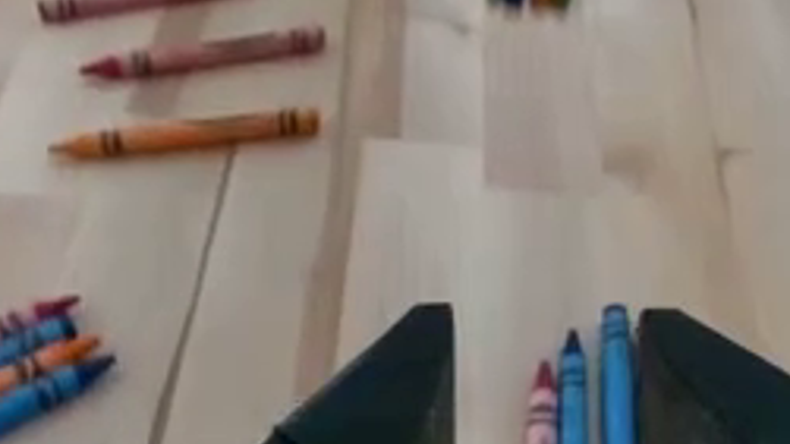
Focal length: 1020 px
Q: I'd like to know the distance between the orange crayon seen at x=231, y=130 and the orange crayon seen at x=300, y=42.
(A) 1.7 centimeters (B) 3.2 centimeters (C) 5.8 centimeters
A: C
